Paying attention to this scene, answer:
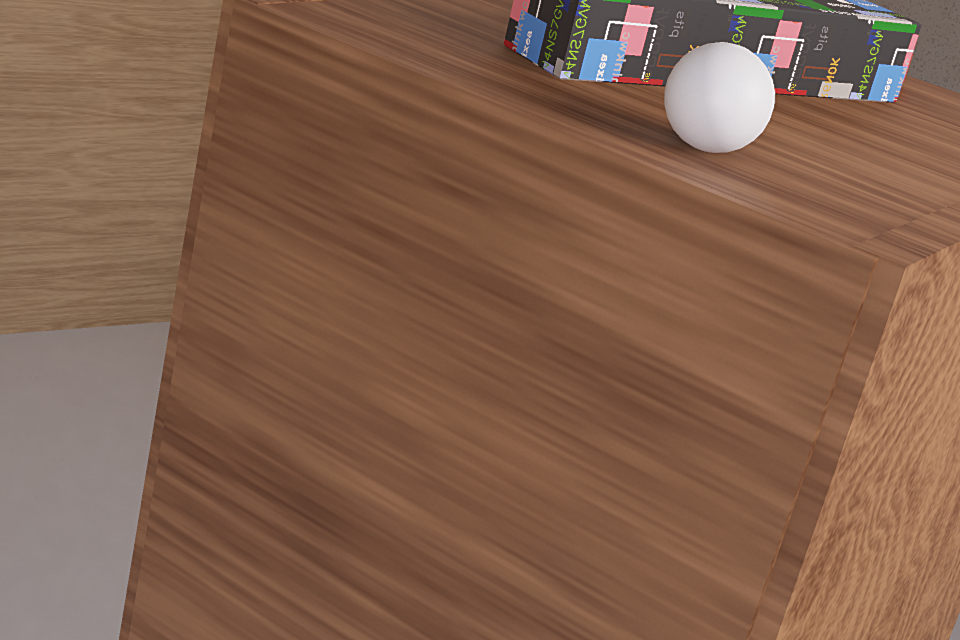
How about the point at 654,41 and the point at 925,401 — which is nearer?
the point at 925,401

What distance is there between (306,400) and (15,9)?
272.8cm

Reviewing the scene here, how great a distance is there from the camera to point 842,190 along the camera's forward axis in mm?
566

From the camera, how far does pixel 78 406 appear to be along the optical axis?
3247mm

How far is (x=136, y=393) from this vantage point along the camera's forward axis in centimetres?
335.3

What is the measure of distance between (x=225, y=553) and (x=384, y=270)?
0.162 meters

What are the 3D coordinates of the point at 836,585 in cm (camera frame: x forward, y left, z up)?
(59.0, -13.0, -9.7)

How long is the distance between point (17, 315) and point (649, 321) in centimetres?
310.0

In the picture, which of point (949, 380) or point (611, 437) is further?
point (949, 380)

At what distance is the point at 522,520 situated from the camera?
597 millimetres

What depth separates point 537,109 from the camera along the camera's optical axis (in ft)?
1.884

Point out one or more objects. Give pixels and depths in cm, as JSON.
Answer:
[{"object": "ball", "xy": [719, 97], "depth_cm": 54.9}]

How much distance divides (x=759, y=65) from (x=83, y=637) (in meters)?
2.212

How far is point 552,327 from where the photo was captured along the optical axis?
57.3 cm

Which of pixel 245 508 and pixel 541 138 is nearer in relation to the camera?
pixel 541 138

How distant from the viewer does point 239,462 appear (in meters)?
0.677

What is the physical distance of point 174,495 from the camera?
2.309 ft

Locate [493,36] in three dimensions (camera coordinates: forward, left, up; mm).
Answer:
(667, -6, 117)
